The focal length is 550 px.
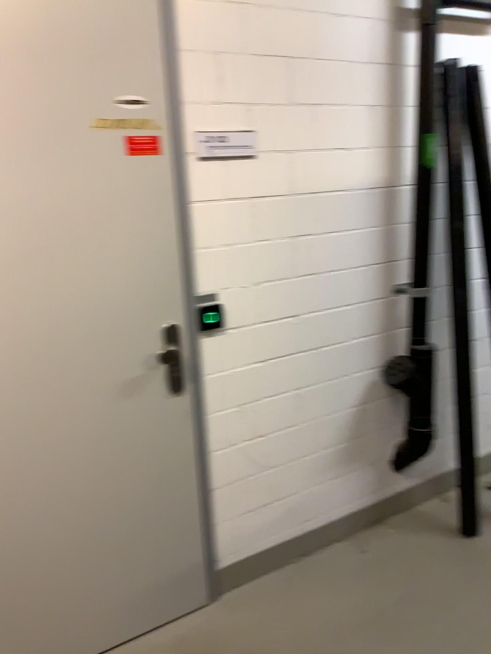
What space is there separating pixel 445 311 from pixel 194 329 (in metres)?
1.06

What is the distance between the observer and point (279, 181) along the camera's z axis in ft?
6.18

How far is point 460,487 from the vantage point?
2309 millimetres

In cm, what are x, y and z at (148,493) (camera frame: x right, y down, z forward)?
(-32, 59, 185)

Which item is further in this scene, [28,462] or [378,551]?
[378,551]

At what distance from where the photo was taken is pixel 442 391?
2328mm

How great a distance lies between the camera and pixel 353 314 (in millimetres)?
2162

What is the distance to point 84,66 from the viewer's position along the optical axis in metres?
1.50

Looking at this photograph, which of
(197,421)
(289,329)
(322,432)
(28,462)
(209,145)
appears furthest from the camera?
(322,432)

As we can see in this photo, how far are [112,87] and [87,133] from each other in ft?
0.49

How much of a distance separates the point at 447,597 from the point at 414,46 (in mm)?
2057

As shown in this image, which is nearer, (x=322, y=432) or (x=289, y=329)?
(x=289, y=329)

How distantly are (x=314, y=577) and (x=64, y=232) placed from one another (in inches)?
63.9

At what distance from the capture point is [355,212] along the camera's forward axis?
2.07 meters

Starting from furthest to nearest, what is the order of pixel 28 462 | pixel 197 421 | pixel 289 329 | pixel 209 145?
pixel 289 329 → pixel 197 421 → pixel 209 145 → pixel 28 462

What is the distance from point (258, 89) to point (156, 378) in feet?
3.28

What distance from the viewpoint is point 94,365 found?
167cm

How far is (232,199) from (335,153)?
450mm

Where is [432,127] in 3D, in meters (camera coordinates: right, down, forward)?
(0.73, -0.74, 2.11)

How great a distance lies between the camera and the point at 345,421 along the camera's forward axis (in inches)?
88.8

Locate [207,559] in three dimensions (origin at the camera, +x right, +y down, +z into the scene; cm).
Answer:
(-14, 89, 203)

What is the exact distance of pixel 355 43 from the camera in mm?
1927

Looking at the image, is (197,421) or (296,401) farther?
(296,401)
